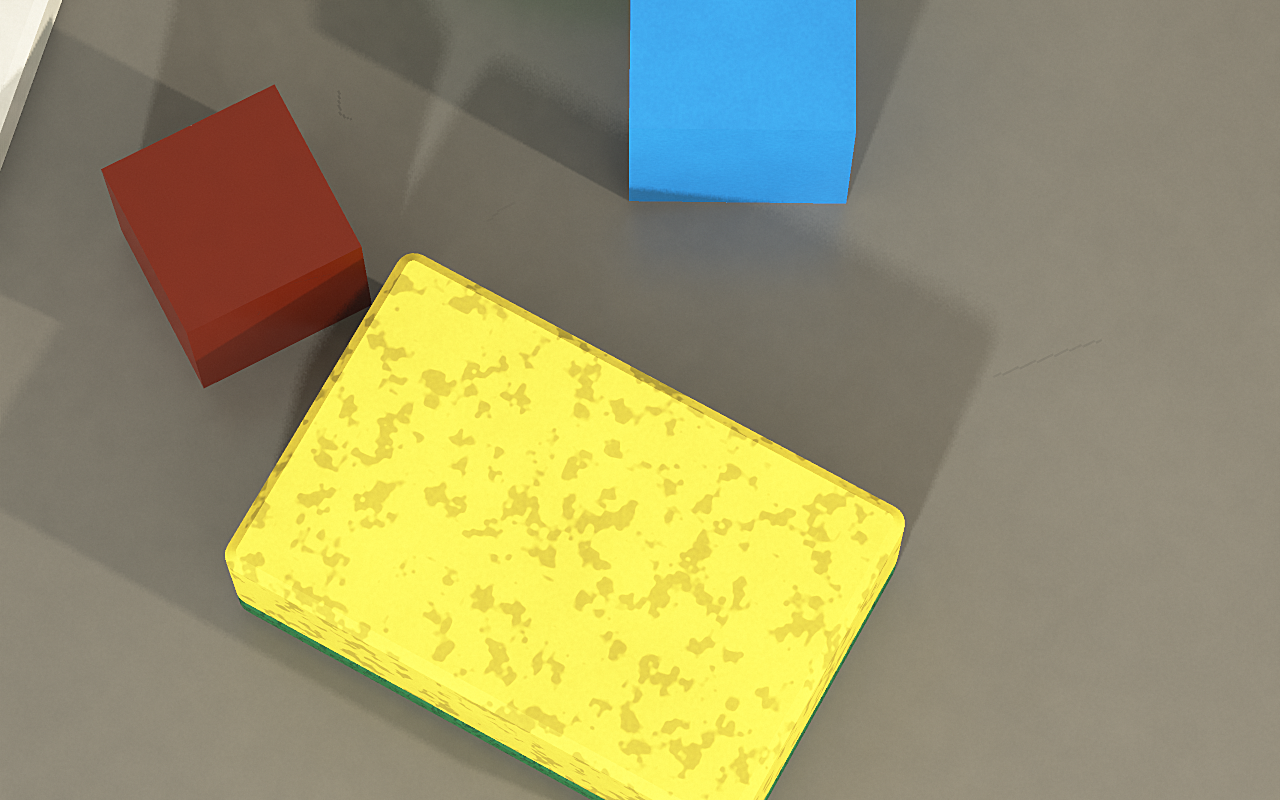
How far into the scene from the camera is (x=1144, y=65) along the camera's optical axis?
854 mm

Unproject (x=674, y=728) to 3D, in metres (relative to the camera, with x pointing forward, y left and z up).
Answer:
(0.786, -0.006, -0.055)

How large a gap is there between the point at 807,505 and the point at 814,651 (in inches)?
1.01

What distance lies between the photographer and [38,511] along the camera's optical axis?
83.0cm

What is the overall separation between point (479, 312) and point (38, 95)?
102mm

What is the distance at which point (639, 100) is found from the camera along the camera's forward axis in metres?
0.810

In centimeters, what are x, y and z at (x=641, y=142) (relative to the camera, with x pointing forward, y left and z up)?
(81.6, 0.0, 4.5)

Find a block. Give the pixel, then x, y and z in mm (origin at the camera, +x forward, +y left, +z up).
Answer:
(239, 235), at (809, 69, 29)

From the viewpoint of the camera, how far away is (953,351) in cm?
83.9

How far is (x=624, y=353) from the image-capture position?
0.839m

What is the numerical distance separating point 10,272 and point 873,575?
0.169m

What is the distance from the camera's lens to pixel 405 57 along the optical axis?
2.804 feet

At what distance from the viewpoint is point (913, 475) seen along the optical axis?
832mm

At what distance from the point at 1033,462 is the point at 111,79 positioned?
18.2 centimetres

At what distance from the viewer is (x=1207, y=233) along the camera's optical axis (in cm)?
84.5

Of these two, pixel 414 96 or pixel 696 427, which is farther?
pixel 414 96
